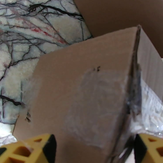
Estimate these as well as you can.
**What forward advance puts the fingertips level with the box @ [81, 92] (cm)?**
3.2 cm

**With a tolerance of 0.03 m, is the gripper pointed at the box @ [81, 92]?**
yes

